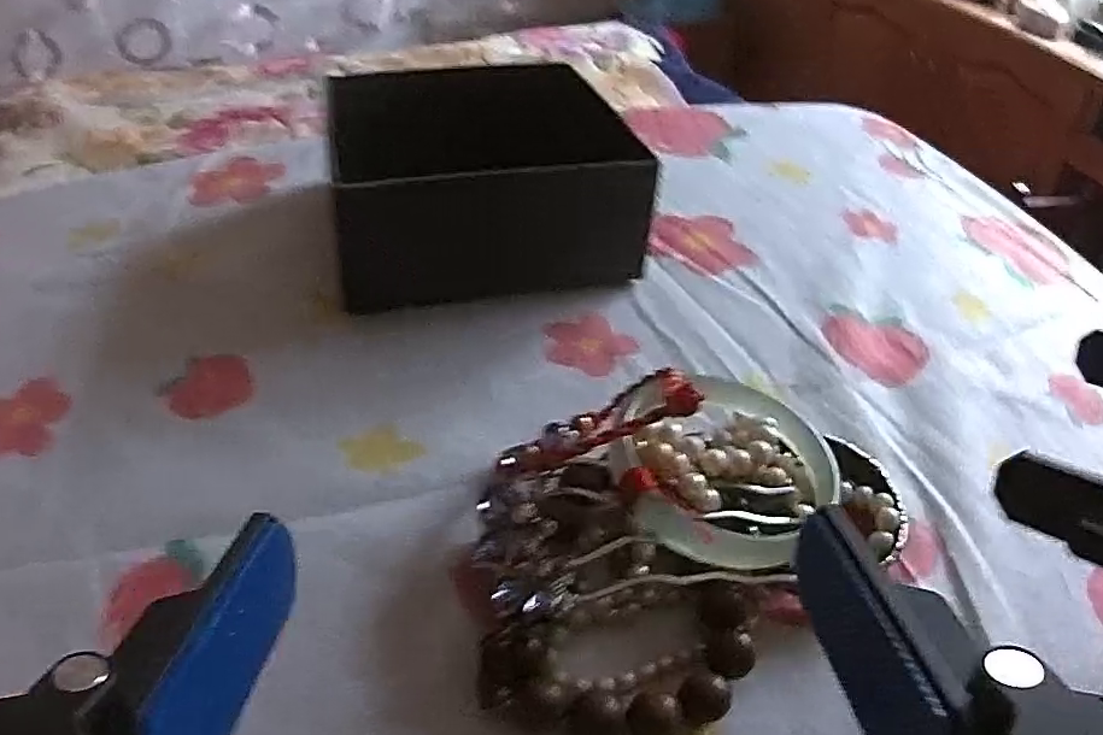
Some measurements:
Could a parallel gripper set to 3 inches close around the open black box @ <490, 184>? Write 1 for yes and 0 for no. 0
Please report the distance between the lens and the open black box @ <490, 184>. 26.2 centimetres
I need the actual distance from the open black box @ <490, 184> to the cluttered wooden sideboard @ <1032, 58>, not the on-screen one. 134.6 centimetres
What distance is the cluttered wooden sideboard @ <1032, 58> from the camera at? 111.9 centimetres
